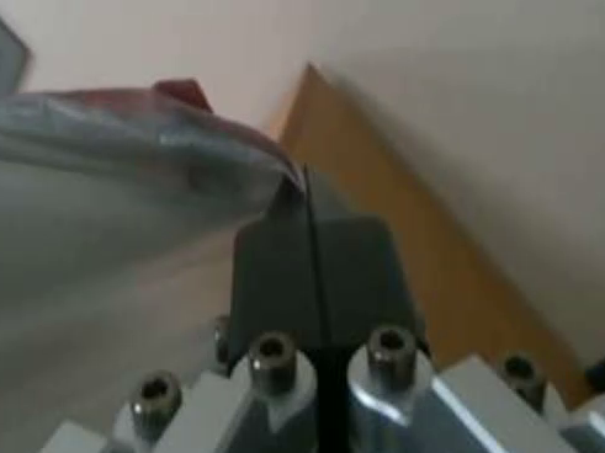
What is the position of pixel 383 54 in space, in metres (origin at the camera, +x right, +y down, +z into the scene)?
(0.074, -0.122, 0.562)

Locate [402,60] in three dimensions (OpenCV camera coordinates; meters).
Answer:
(0.091, -0.117, 0.562)

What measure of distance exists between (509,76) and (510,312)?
17.0 cm

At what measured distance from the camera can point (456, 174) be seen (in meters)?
0.60

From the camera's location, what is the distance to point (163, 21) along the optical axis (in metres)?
0.59

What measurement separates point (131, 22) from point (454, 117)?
0.33 m

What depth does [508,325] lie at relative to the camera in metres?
0.58

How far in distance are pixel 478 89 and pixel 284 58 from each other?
184mm

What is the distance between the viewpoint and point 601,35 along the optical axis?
0.52 m

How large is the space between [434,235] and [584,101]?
0.528ft

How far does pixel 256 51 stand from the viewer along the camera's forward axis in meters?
0.58

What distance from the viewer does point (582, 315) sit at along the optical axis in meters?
0.65

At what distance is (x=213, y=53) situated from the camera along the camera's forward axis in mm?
592

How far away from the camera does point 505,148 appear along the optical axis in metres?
0.58

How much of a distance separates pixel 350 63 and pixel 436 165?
11.5 centimetres

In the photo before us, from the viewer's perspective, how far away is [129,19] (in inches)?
23.34

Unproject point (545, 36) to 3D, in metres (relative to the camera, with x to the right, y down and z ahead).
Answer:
(0.210, -0.126, 0.532)

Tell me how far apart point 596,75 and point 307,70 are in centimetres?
25.5
